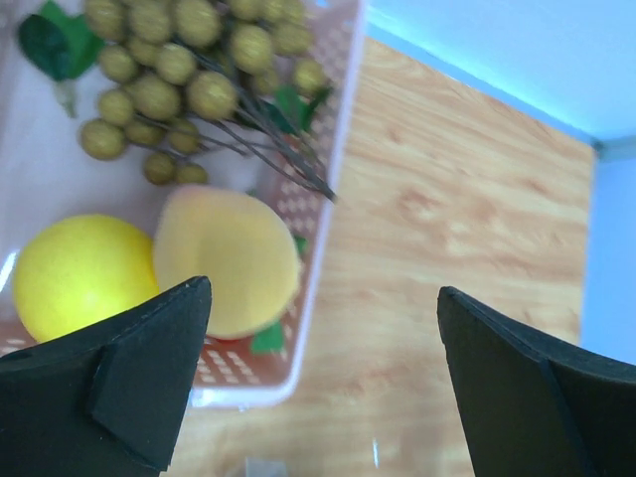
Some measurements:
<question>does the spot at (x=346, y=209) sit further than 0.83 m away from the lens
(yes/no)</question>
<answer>No.</answer>
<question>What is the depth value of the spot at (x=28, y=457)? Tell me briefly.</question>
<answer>It's about 0.06 m away.</answer>
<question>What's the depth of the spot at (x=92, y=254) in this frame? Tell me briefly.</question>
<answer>Approximately 0.20 m.</answer>
